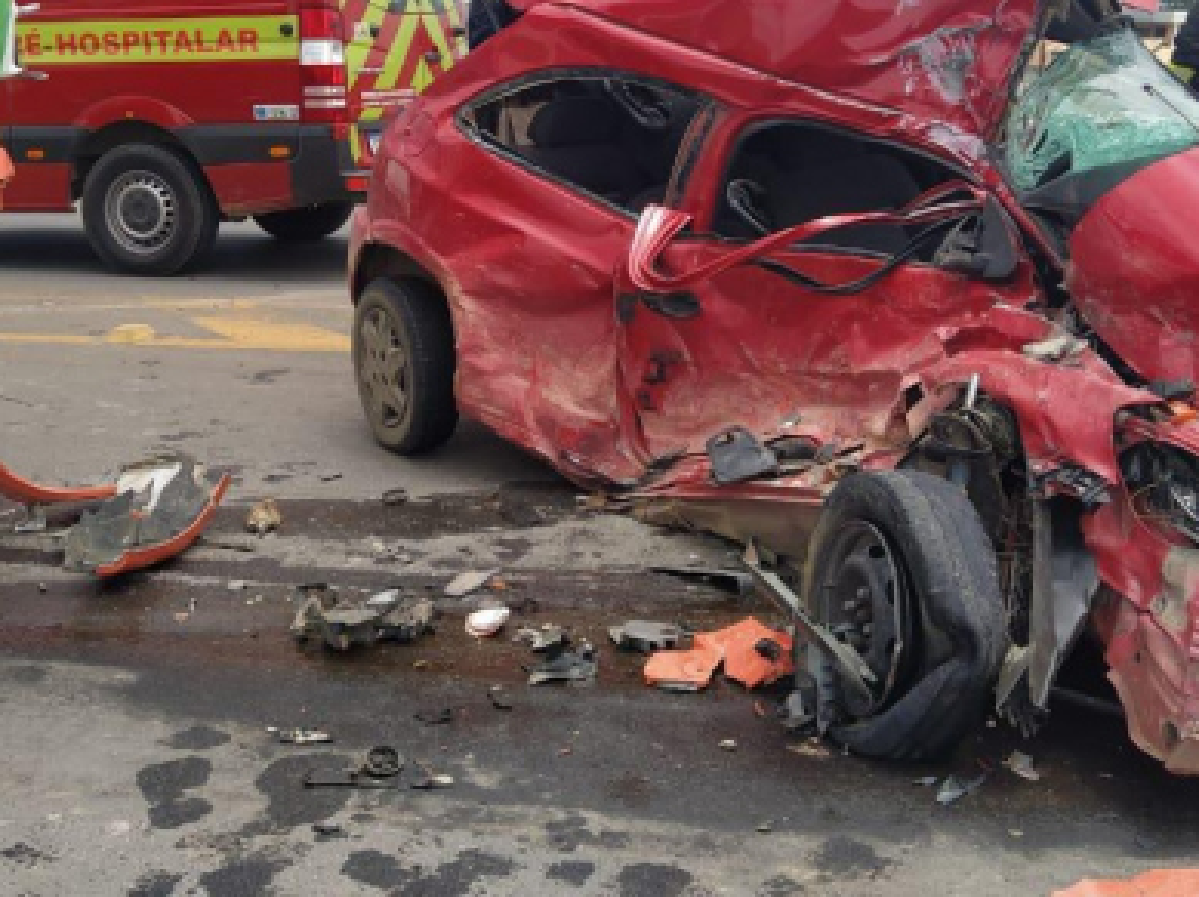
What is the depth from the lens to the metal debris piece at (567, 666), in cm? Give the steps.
Edge pixels: (530, 668), (597, 664)
Physical size across the view ≈ 15.7 cm
Size in the image = √((597 - 530)² + (668 - 664)²) = 67 px
Focal length ≈ 1580 px
Distance from the camera = focal length × physical size / size in the image = 1580 × 15.7 / 67 = 370.2 cm
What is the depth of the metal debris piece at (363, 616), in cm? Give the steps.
Edge pixels: (292, 618), (434, 624)
Physical size across the view ≈ 34.9 cm
Size in the image = √((434 - 292)² + (624 - 618)²) = 142 px
Distance from the camera = focal length × physical size / size in the image = 1580 × 34.9 / 142 = 388.3 cm
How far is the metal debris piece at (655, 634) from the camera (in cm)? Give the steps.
Edge pixels: (608, 633), (690, 640)
Physical size across the view ≈ 19.8 cm
Size in the image = √((690 - 608)² + (640 - 633)²) = 82 px
Distance from the camera = focal length × physical size / size in the image = 1580 × 19.8 / 82 = 381.5 cm
